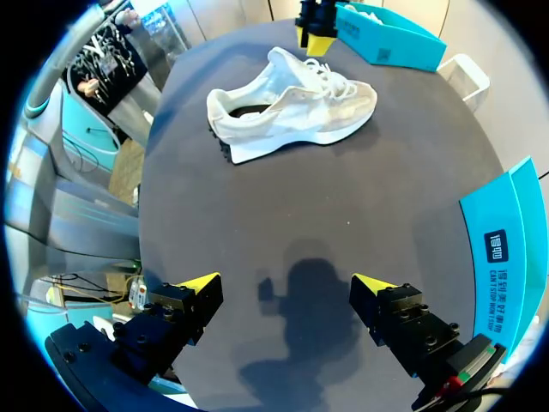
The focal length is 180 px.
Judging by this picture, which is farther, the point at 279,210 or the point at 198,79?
the point at 198,79

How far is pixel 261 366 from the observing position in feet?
0.688

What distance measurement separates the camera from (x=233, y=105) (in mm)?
245

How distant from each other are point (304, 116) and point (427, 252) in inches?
11.19

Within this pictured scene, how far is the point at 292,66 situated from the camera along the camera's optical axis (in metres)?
0.196

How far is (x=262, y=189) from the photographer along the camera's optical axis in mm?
278

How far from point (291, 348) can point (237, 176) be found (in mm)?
288

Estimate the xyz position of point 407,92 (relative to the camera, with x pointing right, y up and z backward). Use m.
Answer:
(0.299, 0.294, -0.298)

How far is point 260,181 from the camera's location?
11.07 inches

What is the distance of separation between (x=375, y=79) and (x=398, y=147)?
0.698 feet

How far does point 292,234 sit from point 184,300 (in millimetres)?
198

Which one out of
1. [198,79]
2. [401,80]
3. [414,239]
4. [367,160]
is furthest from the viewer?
[198,79]

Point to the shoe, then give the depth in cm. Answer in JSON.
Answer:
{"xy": [292, 103], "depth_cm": 20.2}

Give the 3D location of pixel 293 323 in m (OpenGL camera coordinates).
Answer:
(0.010, -0.161, -0.225)

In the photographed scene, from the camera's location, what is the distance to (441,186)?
0.240 metres

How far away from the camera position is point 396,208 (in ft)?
0.802

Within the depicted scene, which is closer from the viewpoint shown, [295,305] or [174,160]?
[295,305]

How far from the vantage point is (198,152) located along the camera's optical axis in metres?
0.315
